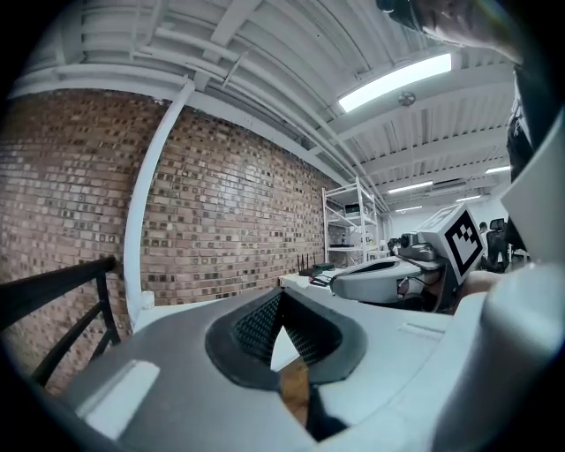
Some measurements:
- which nearer the spot at <387, 176> vs the spot at <246, 132>: the spot at <246, 132>
- the spot at <168, 184> z distance from camera: 0.79m
- closest to lens, the spot at <268, 119> or the spot at <190, 204>: the spot at <190, 204>
- farther target (the spot at <227, 264>, the spot at <364, 177>): the spot at <364, 177>
